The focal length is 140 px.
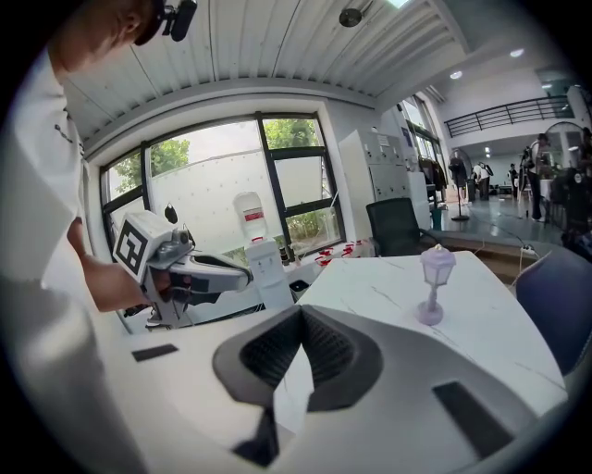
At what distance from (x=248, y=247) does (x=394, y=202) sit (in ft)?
5.004

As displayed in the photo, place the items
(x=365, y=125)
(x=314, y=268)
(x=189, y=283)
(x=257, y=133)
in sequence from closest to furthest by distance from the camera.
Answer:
(x=189, y=283), (x=314, y=268), (x=257, y=133), (x=365, y=125)

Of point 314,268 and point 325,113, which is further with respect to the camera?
point 325,113

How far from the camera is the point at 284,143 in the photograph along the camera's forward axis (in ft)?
5.968

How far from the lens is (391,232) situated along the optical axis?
123.9 cm

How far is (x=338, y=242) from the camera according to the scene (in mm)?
2276

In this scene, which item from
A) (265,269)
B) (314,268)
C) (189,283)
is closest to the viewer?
(189,283)

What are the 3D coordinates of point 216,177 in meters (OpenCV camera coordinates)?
(-1.109, -0.759, 1.581)

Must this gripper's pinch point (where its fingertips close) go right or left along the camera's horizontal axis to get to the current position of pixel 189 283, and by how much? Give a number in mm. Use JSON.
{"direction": "left", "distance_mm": 133}

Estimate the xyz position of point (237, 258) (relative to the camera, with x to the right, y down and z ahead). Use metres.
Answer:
(-0.870, 0.318, 1.767)

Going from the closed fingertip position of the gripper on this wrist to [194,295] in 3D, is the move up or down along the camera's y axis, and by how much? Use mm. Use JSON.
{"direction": "down", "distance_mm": 38}

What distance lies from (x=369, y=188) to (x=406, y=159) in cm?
113.6

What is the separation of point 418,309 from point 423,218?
2.360 meters

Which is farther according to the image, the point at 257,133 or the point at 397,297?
the point at 257,133

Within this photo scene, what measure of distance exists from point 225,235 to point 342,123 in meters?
2.361

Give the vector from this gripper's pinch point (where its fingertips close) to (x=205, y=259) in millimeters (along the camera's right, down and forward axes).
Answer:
(-152, -12, 97)

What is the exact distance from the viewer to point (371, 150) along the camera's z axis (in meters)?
1.429

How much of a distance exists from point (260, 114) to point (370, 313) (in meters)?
2.428

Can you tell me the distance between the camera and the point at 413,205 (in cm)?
175.9

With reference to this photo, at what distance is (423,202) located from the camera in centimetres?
183.4

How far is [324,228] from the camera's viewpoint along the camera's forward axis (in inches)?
87.66

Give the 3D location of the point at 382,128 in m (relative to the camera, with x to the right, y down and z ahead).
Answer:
(1.554, -2.059, 2.057)

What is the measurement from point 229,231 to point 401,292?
6.099 ft

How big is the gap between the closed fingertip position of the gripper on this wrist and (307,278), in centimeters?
169.5

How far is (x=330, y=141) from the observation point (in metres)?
1.827

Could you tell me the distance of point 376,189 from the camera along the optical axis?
147.7 centimetres

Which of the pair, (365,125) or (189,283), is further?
(365,125)
